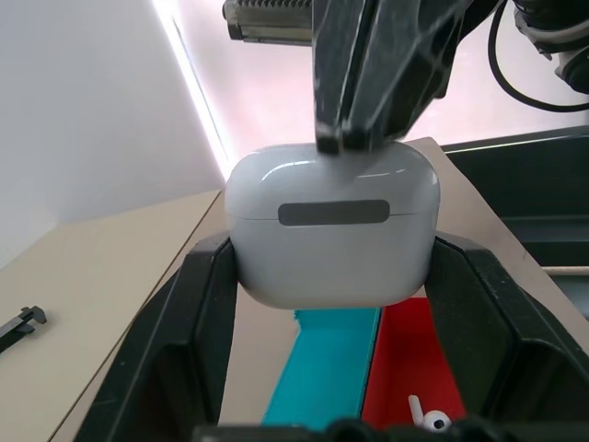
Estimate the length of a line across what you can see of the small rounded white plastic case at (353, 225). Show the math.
Physical span ≈ 5.0 cm
Edge pixels: (228, 227), (436, 225)
Apparent span = √((436 − 228)² + (227 − 225)²) = 208 px
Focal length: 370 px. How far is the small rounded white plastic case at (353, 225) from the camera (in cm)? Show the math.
Depth = focal length × physical span ÷ apparent span = 370 × 5.0 ÷ 208 = 8.9 cm
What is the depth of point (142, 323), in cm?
6.4
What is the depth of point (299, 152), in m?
0.08
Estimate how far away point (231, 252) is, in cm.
9.2
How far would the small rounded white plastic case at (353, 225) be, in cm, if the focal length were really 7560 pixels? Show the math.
Depth = focal length × physical span ÷ apparent span = 7560 × 5.0 ÷ 208 = 181.7 cm
